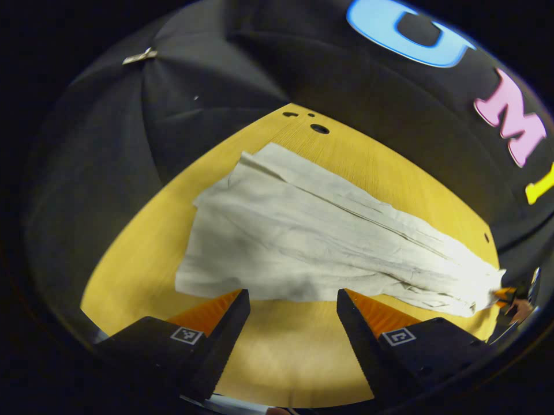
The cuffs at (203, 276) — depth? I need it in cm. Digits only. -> 16.1
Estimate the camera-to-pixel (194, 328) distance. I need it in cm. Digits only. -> 7.6
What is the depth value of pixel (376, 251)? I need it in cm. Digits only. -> 22.3
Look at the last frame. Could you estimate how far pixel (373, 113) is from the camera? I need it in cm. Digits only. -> 39.9
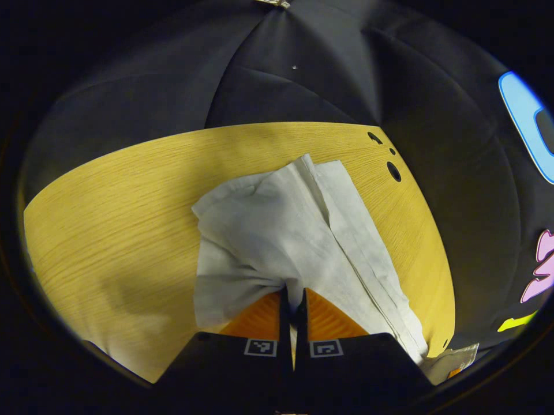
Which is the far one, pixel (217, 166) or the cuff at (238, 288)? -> pixel (217, 166)
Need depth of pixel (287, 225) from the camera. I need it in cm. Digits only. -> 15.4
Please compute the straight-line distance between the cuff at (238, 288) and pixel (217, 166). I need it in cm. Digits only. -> 11.8
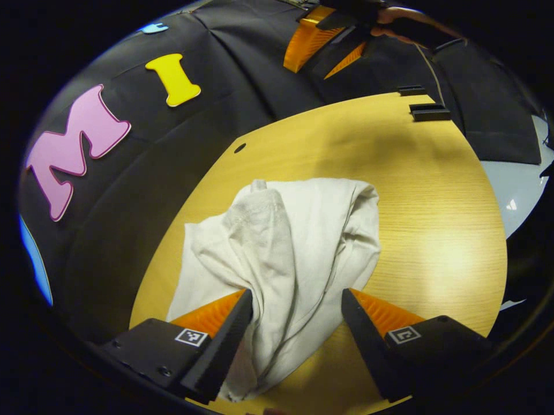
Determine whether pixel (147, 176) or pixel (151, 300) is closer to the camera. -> pixel (151, 300)
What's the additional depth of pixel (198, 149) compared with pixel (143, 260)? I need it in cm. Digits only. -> 7.6
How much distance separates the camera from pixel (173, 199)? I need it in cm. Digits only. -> 38.7
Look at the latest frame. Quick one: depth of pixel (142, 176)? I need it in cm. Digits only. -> 30.7
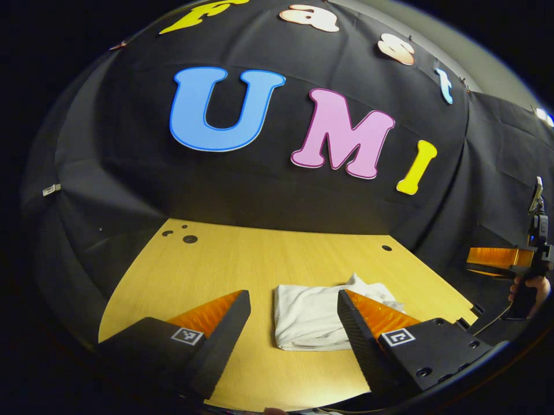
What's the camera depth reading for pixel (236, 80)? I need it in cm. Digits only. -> 31.4
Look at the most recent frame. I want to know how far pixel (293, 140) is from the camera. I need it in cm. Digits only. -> 40.7
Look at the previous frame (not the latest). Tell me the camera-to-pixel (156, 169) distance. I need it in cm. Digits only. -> 33.1
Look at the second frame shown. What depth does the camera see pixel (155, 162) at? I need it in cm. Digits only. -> 13.5
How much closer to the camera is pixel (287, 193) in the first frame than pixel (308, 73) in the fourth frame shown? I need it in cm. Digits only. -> 6.0
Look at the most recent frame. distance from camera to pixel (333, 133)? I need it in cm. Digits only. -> 39.2
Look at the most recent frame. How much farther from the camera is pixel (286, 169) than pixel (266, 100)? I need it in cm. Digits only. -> 10.5
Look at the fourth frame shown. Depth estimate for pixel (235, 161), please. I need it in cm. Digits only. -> 43.3
